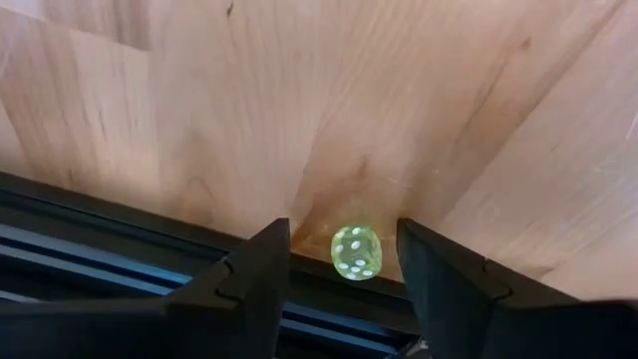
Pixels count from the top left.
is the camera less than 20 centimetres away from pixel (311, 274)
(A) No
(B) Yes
(B) Yes
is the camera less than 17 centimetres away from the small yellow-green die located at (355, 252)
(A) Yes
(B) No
(A) Yes
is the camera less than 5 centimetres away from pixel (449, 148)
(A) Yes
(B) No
(B) No
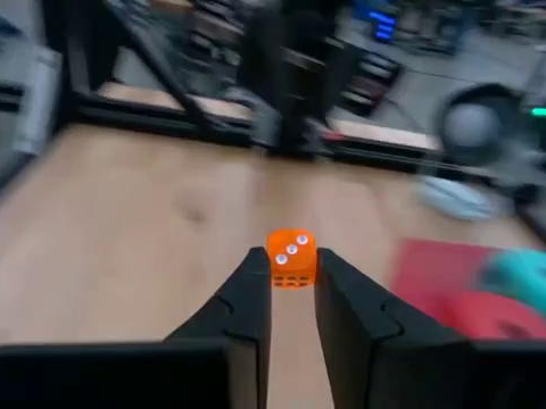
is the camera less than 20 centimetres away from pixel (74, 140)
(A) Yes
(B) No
(B) No
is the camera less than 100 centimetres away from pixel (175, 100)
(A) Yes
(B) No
(A) Yes
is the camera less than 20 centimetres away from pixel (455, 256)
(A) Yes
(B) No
(B) No
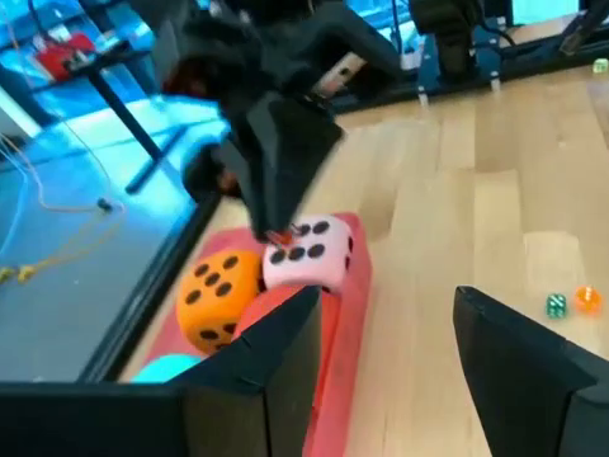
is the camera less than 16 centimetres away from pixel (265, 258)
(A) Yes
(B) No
(B) No
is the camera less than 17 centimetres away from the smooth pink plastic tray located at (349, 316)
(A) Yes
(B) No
(B) No
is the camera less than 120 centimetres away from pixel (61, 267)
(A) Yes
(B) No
(B) No
